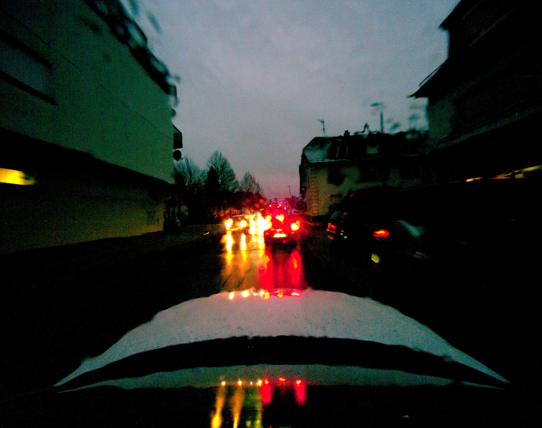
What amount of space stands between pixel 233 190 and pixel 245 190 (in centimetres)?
2199

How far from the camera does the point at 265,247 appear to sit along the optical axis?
956 centimetres

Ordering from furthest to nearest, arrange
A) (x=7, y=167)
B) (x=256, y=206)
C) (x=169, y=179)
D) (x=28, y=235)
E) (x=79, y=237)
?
1. (x=256, y=206)
2. (x=169, y=179)
3. (x=79, y=237)
4. (x=28, y=235)
5. (x=7, y=167)

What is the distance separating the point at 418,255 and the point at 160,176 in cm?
1331

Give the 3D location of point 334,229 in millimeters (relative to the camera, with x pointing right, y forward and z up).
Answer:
(2340, 7930, -651)

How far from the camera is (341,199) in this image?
70.4 feet

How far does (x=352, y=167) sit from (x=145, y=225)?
1915cm

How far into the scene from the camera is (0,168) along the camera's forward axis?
18.7ft

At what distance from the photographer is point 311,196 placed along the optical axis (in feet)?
74.6

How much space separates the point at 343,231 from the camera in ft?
24.8

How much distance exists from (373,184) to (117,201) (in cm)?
1265

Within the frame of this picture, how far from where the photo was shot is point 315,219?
1971 cm

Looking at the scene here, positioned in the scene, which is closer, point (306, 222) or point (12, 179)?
point (12, 179)

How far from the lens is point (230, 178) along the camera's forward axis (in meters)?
33.4

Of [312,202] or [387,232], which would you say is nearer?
[387,232]

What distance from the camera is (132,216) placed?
1087cm

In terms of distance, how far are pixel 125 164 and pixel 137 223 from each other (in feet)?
11.1

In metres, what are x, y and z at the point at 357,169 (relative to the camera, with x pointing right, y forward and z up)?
(8.53, 20.98, 4.39)

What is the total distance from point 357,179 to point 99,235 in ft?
68.7

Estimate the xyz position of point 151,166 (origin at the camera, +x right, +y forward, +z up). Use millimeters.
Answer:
(-6898, 11348, 2537)

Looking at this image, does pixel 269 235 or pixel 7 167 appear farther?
pixel 269 235

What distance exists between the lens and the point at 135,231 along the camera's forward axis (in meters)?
11.0

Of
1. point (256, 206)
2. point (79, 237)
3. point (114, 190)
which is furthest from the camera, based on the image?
point (256, 206)
